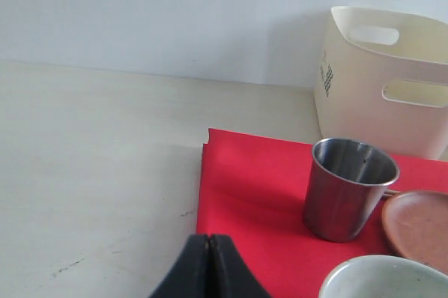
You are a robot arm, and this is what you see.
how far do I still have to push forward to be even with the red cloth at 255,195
About 0.261 metres.
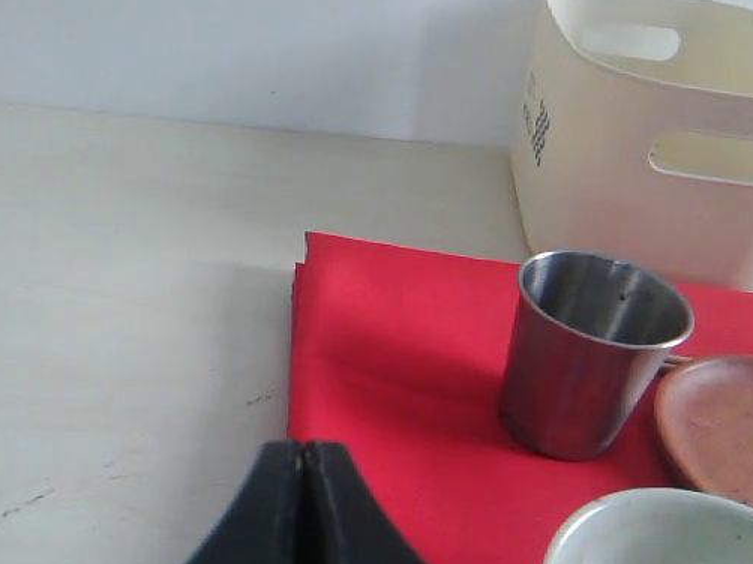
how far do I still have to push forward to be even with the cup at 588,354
About 0.187 metres.
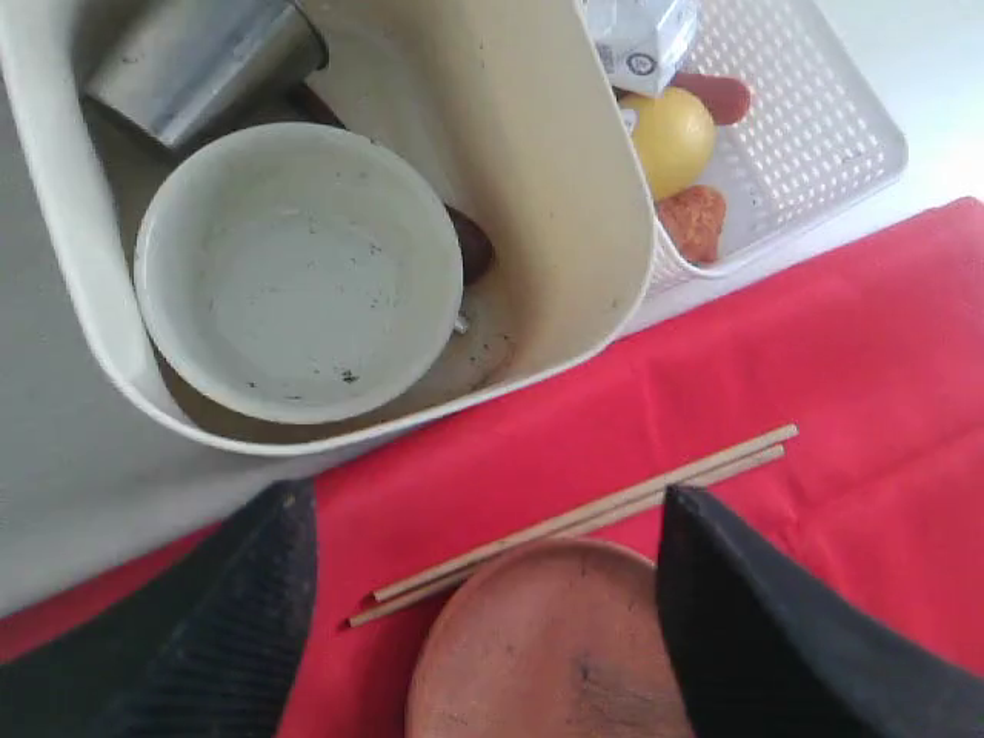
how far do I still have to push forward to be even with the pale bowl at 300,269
About 0.242 metres.
